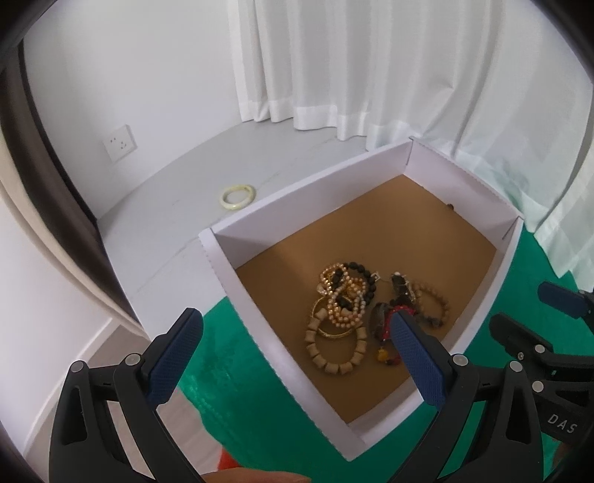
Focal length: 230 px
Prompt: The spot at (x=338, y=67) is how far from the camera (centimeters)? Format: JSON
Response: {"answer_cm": 48.3}

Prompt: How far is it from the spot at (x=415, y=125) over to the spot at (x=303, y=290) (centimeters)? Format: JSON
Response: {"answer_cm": 50.1}

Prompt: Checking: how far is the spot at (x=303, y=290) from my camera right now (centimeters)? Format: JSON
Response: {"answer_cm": 33.8}

